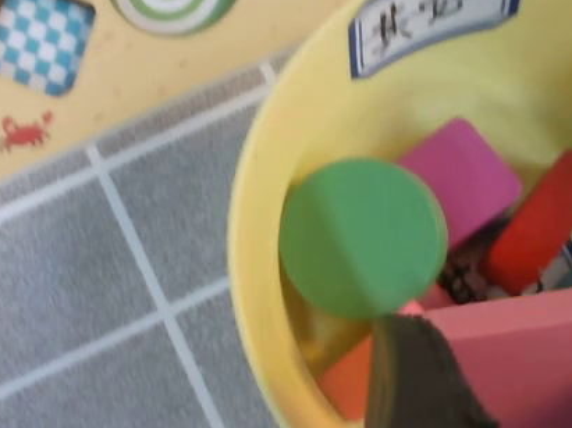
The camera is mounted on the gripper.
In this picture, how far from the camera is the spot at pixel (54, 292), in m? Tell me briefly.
About 0.191 m.

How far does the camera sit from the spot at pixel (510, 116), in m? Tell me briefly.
It's 0.198 m away.

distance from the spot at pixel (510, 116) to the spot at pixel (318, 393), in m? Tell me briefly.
Approximately 0.079 m.

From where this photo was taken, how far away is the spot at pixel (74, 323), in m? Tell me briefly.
Estimated at 0.189 m.

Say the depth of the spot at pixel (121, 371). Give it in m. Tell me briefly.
Roughly 0.187 m.

